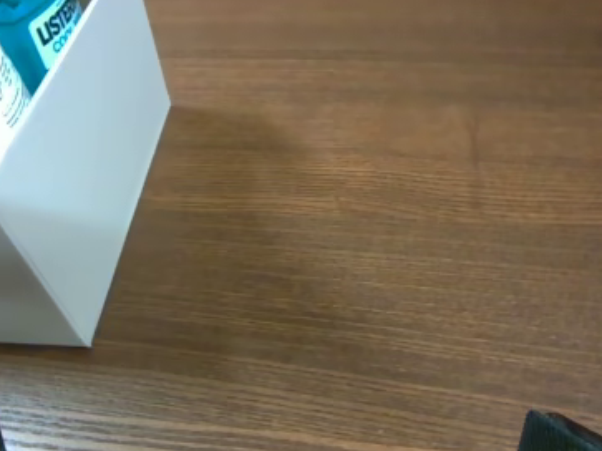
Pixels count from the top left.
Looking at this photo, what's the depth of the spot at pixel (279, 259)?
a: 48 cm
b: 84 cm
c: 27 cm
-> c
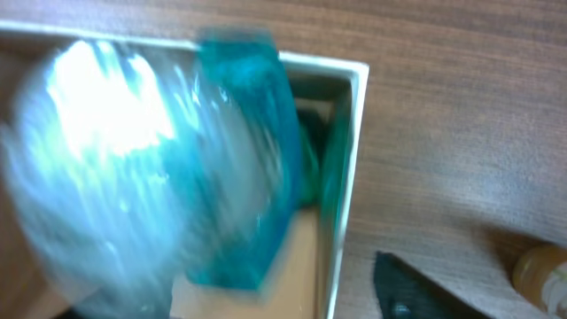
Looking at this photo, what's the depth of the spot at pixel (412, 163)?
a: 20 cm
b: 34 cm
c: 56 cm
-> a
